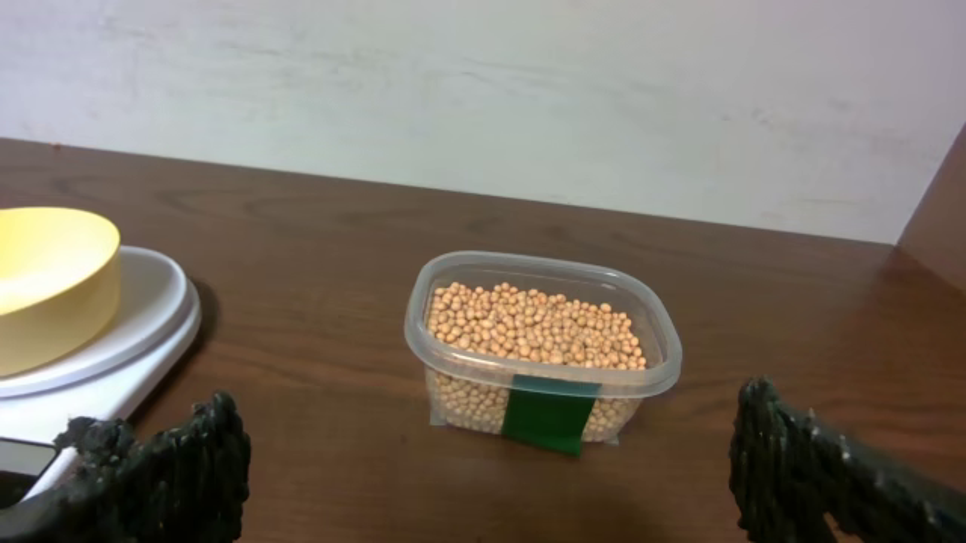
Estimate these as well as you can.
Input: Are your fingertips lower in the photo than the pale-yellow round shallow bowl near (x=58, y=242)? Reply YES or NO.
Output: YES.
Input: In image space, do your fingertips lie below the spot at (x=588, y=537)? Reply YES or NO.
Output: NO.
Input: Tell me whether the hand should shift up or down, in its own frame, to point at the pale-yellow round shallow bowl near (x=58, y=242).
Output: Shift down.
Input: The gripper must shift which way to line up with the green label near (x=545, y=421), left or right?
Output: Right!
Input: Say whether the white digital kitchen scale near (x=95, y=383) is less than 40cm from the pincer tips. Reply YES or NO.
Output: YES
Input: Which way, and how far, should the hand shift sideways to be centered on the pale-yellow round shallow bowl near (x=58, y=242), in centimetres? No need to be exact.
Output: I'd say 26cm to the left.
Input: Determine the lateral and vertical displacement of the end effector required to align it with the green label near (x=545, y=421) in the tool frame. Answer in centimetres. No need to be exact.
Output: The sideways and vertical offset from the gripper's axis to the green label near (x=545, y=421) is 4cm to the right and 12cm down.
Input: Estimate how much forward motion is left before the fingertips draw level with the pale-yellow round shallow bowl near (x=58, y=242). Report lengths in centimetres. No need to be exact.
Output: 21cm from the fingertips.
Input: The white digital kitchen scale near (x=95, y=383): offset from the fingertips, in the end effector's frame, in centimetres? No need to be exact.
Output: It's 21cm to the left, 10cm down and 14cm forward.
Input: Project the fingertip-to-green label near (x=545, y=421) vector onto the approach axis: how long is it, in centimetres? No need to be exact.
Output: 15cm in the pointing direction.
